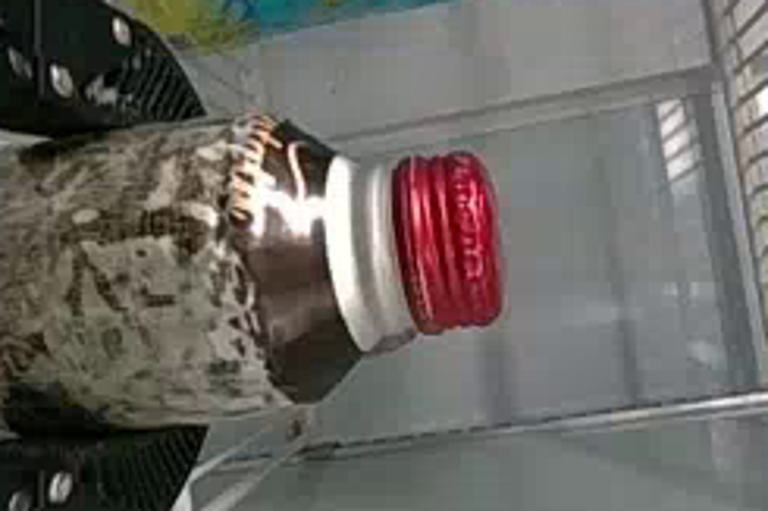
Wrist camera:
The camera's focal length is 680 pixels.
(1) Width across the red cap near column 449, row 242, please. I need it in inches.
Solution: Around 0.8 inches across.
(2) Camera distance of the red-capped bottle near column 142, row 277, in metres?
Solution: Roughly 0.133 metres.
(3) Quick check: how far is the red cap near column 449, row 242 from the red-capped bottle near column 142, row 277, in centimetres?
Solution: About 6.1 centimetres.
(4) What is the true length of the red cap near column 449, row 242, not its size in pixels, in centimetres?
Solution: Maybe 3.5 centimetres.
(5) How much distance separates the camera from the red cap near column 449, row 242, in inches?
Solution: Roughly 5.4 inches.
